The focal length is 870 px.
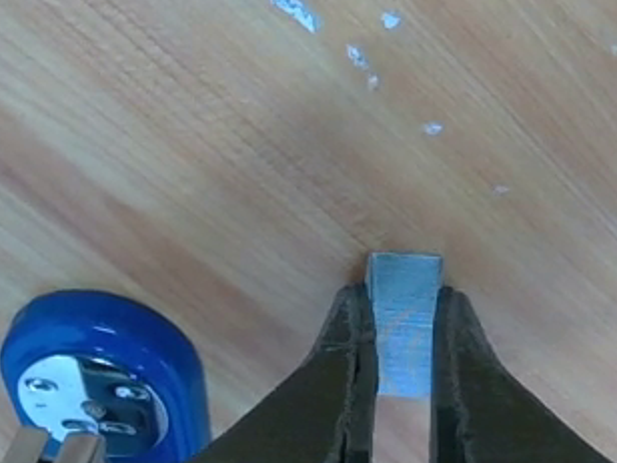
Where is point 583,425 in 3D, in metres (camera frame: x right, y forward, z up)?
(0.053, 0.163, -0.038)

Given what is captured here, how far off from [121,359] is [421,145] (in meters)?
0.068

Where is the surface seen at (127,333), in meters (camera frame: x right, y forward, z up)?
(-0.032, 0.159, -0.018)

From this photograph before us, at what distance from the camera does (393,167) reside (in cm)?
13.4

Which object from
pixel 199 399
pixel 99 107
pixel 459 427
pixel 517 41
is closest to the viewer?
pixel 459 427

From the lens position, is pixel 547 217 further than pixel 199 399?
No

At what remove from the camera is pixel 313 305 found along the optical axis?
6.12 inches

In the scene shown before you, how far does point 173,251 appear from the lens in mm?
153

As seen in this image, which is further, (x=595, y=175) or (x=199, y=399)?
(x=199, y=399)

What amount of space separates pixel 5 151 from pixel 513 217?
8.2 cm

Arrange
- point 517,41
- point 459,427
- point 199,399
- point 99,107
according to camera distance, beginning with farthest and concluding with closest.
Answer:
point 199,399 > point 99,107 > point 517,41 > point 459,427

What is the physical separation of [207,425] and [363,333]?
70 mm

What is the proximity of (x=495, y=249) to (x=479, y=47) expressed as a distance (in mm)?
37

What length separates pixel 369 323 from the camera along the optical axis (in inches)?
5.01

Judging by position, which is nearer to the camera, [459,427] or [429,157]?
[459,427]

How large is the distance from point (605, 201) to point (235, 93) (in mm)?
59

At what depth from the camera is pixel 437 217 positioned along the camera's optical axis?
0.138 meters

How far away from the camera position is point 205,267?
0.506 feet

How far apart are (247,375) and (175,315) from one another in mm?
19

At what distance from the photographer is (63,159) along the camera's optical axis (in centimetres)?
14.5

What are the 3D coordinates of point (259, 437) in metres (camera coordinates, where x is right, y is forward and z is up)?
(-0.004, 0.086, -0.020)

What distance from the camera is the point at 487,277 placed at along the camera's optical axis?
14.4cm

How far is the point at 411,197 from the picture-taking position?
0.137 meters
